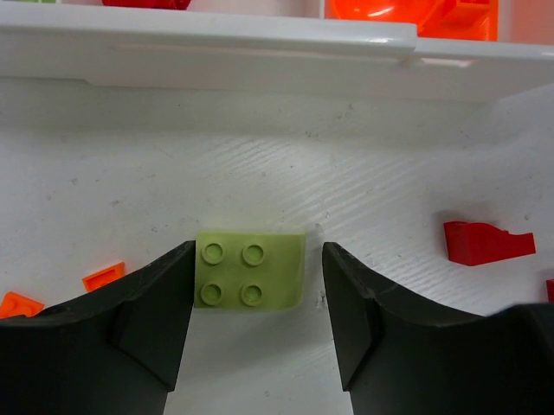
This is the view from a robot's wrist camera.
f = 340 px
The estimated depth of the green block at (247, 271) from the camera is 14 cm.
